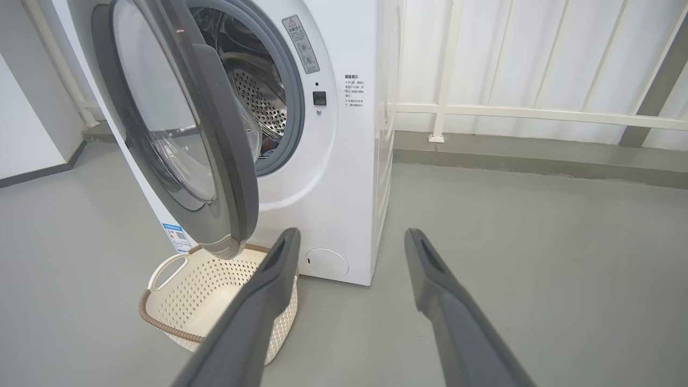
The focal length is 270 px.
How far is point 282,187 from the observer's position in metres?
0.544

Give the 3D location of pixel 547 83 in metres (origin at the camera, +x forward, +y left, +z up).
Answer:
(1.004, -0.810, 0.428)

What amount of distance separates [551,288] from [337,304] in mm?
510

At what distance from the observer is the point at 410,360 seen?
498 mm

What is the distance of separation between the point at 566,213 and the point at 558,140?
0.521 meters

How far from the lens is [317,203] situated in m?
0.523

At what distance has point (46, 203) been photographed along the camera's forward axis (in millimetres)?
1072

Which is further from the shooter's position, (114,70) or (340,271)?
(340,271)

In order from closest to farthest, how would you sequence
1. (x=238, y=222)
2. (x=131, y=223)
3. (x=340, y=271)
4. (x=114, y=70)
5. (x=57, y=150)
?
(x=238, y=222) → (x=114, y=70) → (x=340, y=271) → (x=131, y=223) → (x=57, y=150)

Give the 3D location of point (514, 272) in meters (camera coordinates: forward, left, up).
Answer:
(0.660, -0.441, -0.204)

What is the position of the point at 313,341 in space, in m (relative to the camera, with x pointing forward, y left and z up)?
(0.539, 0.057, -0.308)

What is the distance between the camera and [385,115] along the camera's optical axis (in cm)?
52.3

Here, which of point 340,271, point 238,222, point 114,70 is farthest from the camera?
point 340,271

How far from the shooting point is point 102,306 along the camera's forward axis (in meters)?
0.637

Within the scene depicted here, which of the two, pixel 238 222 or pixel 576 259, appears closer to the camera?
pixel 238 222

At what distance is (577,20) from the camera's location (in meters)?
0.897

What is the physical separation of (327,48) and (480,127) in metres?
1.105

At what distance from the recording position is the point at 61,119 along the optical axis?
137.5 cm

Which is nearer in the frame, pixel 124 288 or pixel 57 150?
pixel 124 288

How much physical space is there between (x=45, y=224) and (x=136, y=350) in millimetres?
813

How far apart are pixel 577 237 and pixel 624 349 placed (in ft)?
1.133

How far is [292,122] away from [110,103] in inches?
13.17

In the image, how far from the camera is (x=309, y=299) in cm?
62.3
